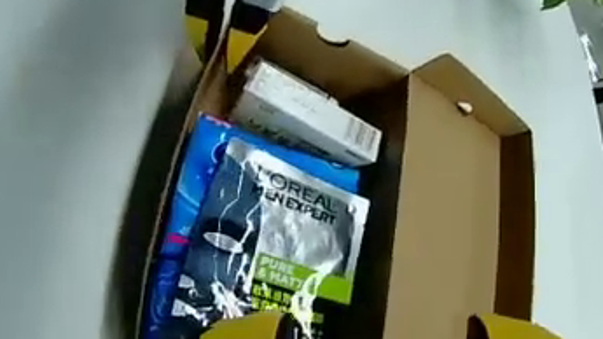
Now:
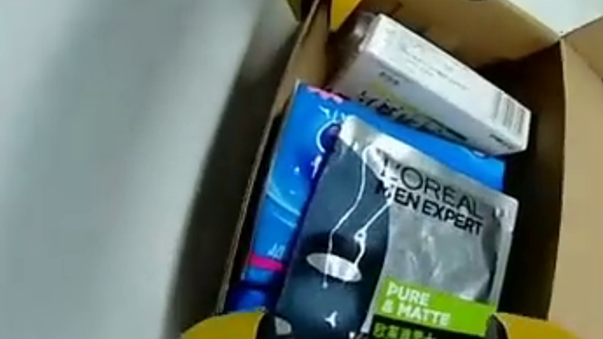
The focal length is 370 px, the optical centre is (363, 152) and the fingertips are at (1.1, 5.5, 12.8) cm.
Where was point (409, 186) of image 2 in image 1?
[276, 187]
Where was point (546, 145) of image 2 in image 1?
[392, 159]
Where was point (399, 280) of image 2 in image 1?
[270, 254]
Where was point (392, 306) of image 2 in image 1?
[265, 273]
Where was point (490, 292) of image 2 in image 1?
[346, 268]
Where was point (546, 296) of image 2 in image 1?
[387, 272]
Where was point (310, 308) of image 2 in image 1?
[206, 272]
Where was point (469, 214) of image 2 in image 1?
[324, 208]
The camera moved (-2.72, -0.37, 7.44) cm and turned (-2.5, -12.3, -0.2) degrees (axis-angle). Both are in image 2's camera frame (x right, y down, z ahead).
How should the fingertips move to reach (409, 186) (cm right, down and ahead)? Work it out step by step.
Match in image 1: (276, 187)
Lens distortion: small
Corrected for the turn = (276, 187) rotated by (2.5, 12.3, 0.2) degrees = (357, 170)
Disparity in x = 357 - 409 = -52 px
Pixels from centre = 357 - 363 = -6 px
Depth = (focal length * move right - pixels from centre * move ahead) / disparity = (370 * (-2.72) - (-6) * 7.44) / (-52) = (-1006.4 - (-44.64)) / (-52) = -961.76 / (-52) = 18.5 cm
Right of the camera = (x - centre x) * depth / focal length = (409 - 363) * 18.5 / 370 = 2.3 cm
Down from the camera = (y - centre y) * depth / focal length = (186 - 152) * 18.5 / 370 = 1.7 cm
From the fingertips = (right, down, depth) - fingertips = (2.3, 1.7, 18.5) - (1.1, 5.5, 12.8) = (1.2, -3.8, 5.7) cm
If I closed now, would that point be between the fingertips? no
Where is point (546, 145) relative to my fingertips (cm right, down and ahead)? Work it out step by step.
Match in image 1: (392, 159)
Lens distortion: too large to triangulate
Depth ≈ 20.5 cm
Right of the camera ≈ 11.1 cm
Down from the camera ≈ -0.4 cm
From the fingertips = (right, down, depth) - fingertips = (11.1, -0.4, 20.5) - (1.1, 5.5, 12.8) = (10.0, -5.9, 7.7) cm
If I closed now, would that point be between the fingertips? no
